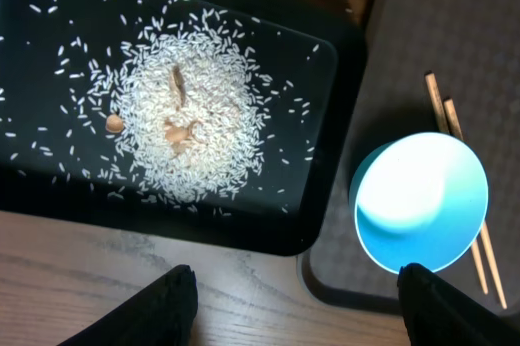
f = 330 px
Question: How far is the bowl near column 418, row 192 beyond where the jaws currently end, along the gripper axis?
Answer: 19.6 cm

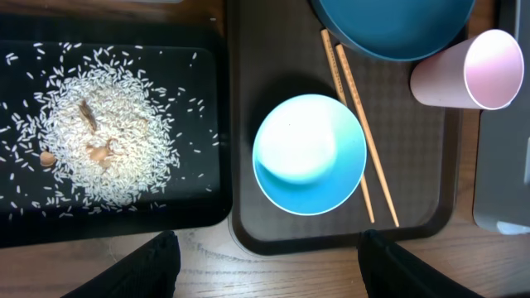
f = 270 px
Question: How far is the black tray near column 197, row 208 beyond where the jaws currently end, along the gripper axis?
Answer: 16.1 cm

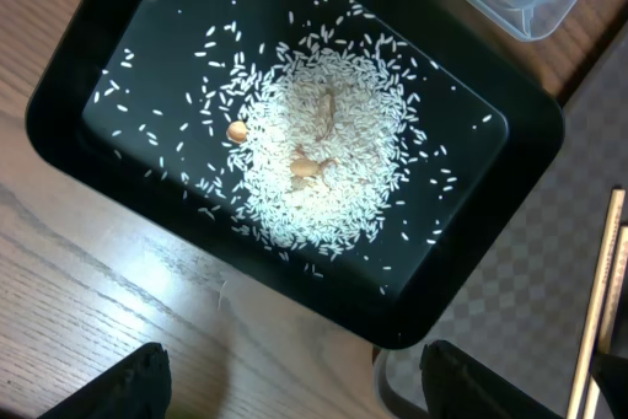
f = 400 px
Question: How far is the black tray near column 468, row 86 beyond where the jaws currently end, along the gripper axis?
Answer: 21.0 cm

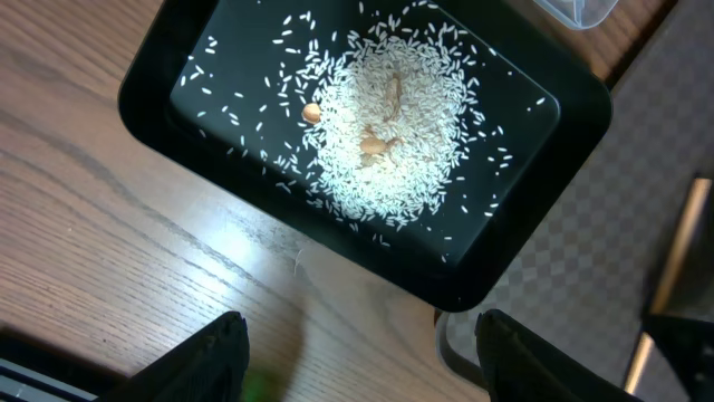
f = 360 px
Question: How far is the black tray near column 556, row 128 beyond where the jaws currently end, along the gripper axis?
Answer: 20.2 cm

